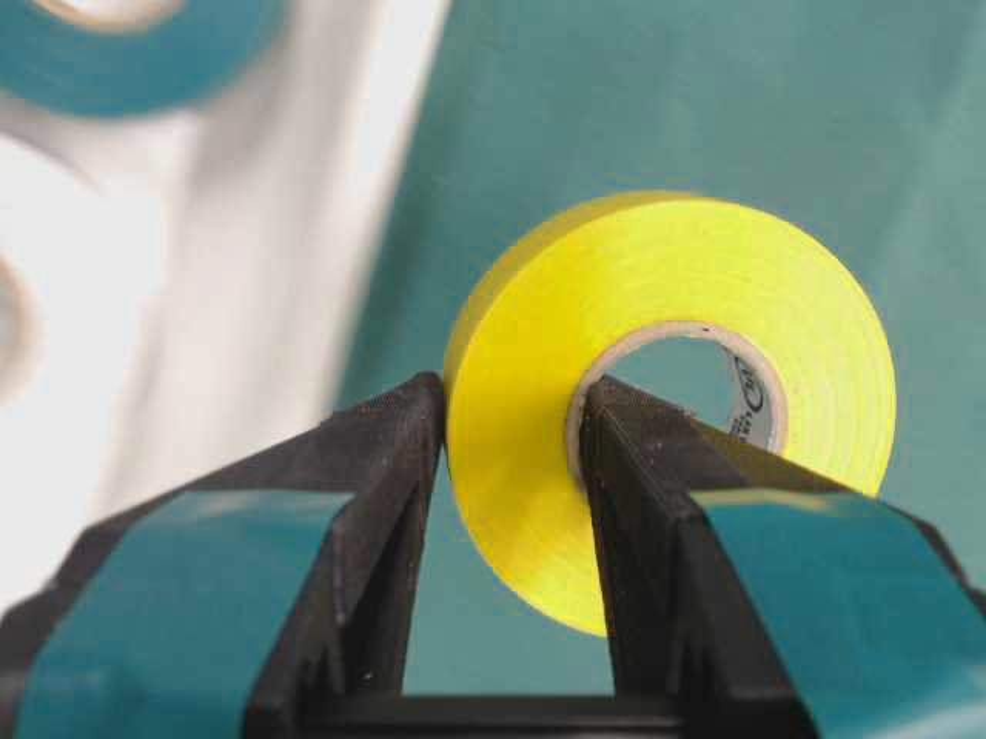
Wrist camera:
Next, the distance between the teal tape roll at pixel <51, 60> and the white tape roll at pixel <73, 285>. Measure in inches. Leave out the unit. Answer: 1.7
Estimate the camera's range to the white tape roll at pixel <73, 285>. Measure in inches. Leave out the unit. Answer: 7.7
